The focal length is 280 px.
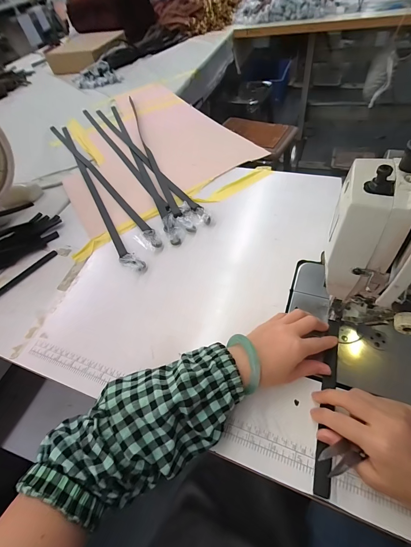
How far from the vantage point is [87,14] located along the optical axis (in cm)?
129.0

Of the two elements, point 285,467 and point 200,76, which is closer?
point 285,467

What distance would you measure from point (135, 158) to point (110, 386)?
0.56 meters

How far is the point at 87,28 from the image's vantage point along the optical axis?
1302mm

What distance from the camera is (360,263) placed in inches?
9.27

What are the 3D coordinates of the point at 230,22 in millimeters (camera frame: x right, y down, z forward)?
(121, -1202, 1315)

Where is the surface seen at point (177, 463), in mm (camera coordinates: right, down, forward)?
(-29, 198, 288)

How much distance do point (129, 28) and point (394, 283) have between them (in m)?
1.63

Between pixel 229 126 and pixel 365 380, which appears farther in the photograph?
pixel 229 126

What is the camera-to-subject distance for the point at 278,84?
7.218 ft

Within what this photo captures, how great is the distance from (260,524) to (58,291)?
524 millimetres

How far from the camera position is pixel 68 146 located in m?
0.81

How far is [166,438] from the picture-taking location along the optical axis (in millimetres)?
276

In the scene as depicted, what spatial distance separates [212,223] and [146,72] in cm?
97.2

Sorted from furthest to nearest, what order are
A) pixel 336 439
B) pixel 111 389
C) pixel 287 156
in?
pixel 287 156, pixel 111 389, pixel 336 439

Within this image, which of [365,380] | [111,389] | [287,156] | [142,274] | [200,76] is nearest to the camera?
[111,389]

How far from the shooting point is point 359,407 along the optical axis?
26.8cm

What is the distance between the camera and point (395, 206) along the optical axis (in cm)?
19.6

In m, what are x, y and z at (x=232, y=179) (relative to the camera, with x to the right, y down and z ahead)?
(0.058, -0.203, 0.593)

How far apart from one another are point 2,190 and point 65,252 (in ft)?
0.71

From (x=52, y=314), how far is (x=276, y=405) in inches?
14.43

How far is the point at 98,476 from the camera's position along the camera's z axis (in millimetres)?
259

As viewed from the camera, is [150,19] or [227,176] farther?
[150,19]
